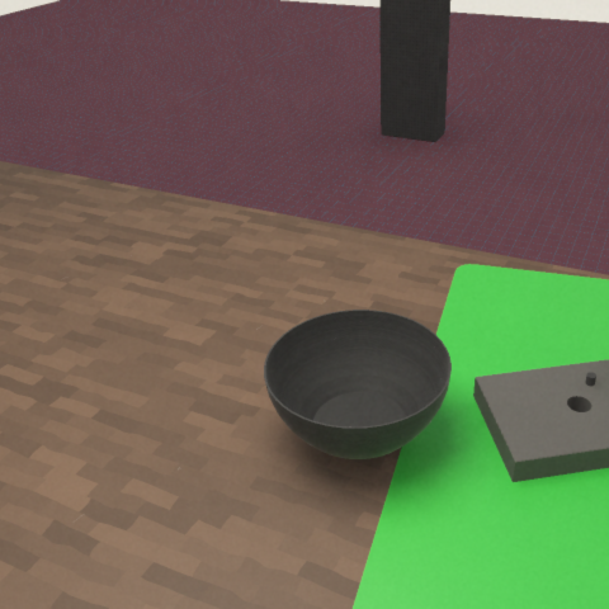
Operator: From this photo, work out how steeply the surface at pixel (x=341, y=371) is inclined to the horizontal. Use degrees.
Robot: 52
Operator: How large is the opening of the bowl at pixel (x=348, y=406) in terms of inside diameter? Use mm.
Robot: 110
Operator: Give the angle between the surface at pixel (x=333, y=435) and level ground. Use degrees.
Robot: 81
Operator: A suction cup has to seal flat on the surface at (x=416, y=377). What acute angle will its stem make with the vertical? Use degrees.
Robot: 57
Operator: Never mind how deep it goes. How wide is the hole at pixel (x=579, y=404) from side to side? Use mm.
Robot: 15
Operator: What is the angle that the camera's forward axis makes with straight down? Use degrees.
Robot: 56
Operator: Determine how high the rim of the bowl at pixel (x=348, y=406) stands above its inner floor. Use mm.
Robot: 50
